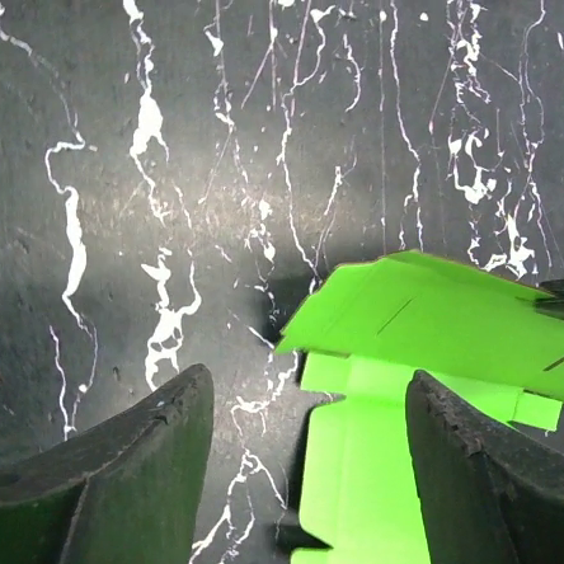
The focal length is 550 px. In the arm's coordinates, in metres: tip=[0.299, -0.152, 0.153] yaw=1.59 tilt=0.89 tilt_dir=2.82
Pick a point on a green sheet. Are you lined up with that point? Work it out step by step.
Green sheet: pixel (410, 311)
Where the gripper would land, going straight down: (206, 331)
Gap right in the image ≈ 0.089 m
Gap up in the image ≈ 0.010 m
Image right, in the arm's axes = (cos(yaw), sin(yaw)) = (cos(1.59), sin(1.59)) = (-0.019, 1.000)
Image up, in the arm's axes = (-sin(yaw), cos(yaw)) = (-1.000, -0.019)
Move = gap right · image right + gap up · image up = 0.089 · (-0.019, 1.000) + 0.010 · (-1.000, -0.019) = (-0.012, 0.089) m
Target = tip + move = (0.299, -0.152) + (-0.012, 0.089) = (0.287, -0.063) m
Length of the move = √((-0.012)² + 0.089²) = 0.090 m
Lined up (within 0.02 m)? 0.090 ≥ 0.02, so no
